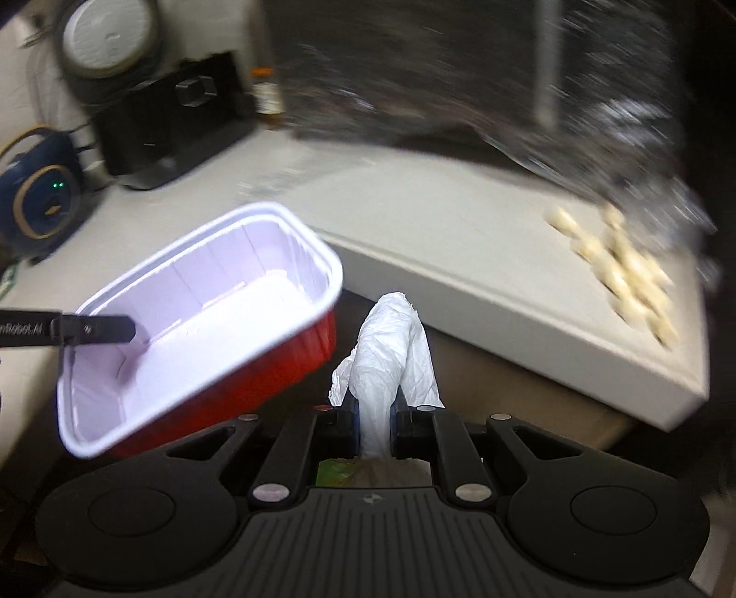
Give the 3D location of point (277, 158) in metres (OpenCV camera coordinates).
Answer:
(-0.127, -0.204, 0.408)

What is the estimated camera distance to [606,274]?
199 millimetres

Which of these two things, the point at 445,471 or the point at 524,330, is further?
the point at 524,330

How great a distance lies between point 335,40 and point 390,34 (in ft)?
0.242

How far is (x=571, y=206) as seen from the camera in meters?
0.258

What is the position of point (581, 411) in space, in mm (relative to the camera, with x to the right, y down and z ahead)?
(170, 81, 235)

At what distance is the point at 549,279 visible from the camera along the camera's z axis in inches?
8.33

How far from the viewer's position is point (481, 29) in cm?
19.3

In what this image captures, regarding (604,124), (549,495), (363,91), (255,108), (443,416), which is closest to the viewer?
(549,495)

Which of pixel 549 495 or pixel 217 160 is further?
pixel 217 160

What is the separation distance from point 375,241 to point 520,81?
183 mm

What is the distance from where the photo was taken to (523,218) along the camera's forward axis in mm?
255

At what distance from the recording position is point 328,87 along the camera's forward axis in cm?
33.3

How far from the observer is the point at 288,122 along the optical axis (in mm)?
409

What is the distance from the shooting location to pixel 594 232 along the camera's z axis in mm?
233

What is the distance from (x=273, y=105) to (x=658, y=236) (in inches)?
21.60

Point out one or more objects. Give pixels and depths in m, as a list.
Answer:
- white desk [460, 220]: 0.263 m
- crumpled white tissue [391, 348]: 0.120 m
- black box [175, 119]: 0.372 m

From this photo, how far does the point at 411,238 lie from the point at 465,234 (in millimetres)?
42
